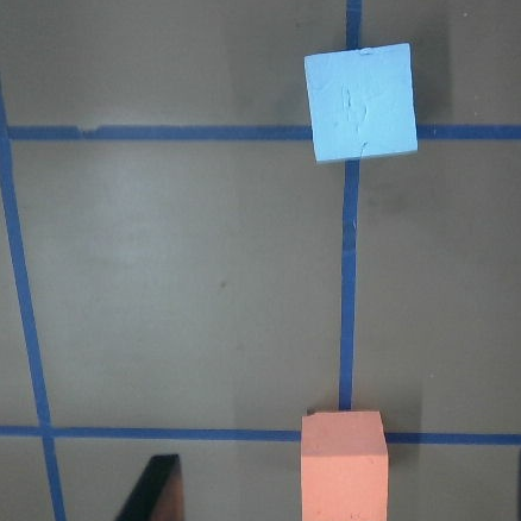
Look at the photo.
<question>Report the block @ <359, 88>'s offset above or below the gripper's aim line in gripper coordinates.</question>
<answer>13.9 cm up</answer>
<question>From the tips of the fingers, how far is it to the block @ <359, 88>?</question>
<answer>22.0 cm</answer>
